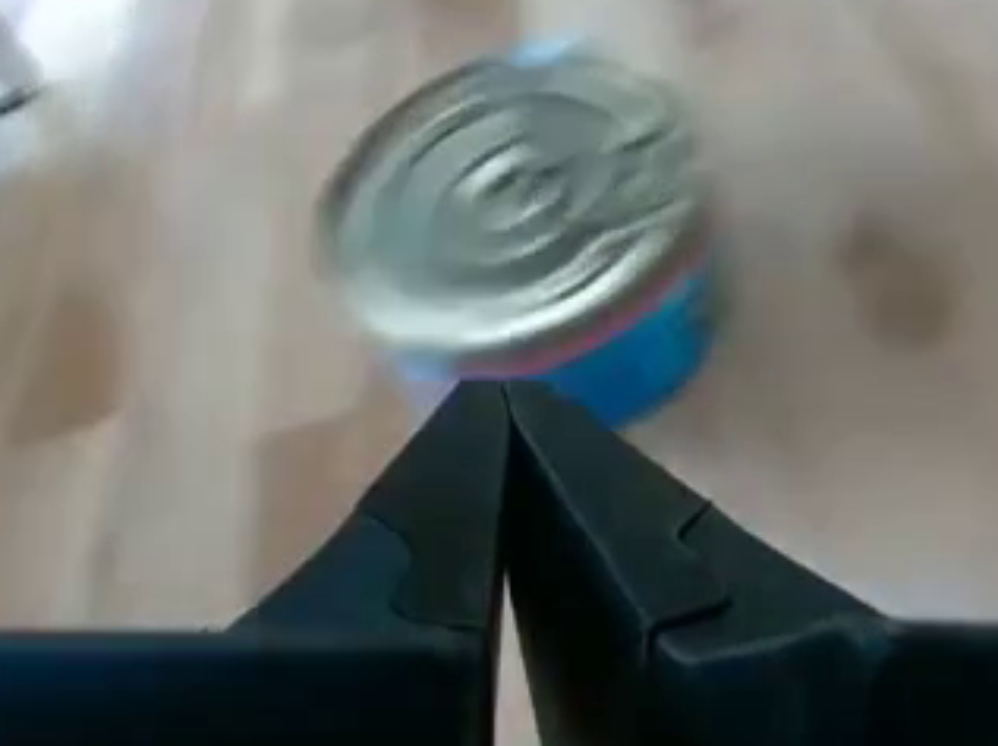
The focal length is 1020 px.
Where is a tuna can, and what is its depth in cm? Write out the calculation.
Location: (511, 209)
Edges: (322, 236), (706, 236)
Span in pixels = 706 − 322 = 384 px
Physical span ≈ 7.9 cm
Distance from the camera = focal length × physical span ÷ span in pixels = 1020 × 7.9 ÷ 384 = 21.0 cm
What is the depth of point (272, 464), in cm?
24.6
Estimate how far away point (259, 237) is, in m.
0.30
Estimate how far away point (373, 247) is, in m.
0.21
